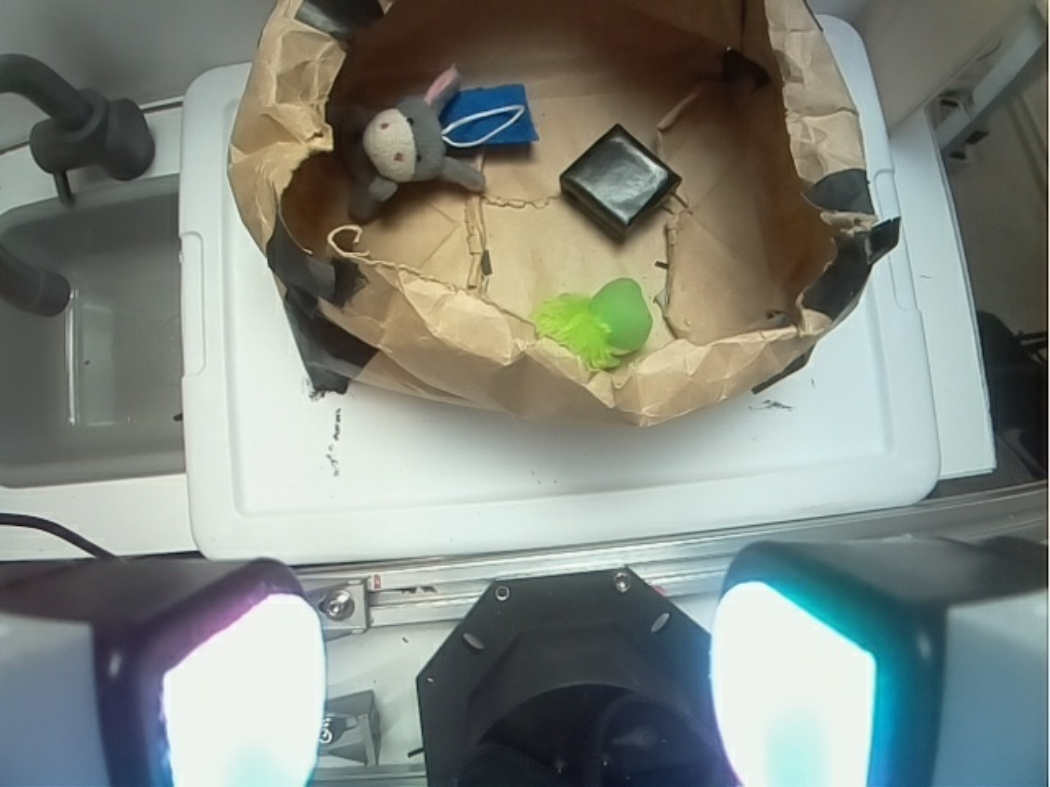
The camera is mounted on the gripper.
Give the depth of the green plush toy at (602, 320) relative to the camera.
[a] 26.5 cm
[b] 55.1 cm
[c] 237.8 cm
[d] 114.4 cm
a
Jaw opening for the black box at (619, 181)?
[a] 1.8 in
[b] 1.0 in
a
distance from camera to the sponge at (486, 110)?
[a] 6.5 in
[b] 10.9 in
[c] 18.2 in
b
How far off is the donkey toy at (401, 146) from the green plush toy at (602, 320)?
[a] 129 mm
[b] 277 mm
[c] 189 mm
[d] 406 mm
a
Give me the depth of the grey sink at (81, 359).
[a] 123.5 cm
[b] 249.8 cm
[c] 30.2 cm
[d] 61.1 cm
c
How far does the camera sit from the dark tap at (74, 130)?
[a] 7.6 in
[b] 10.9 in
b
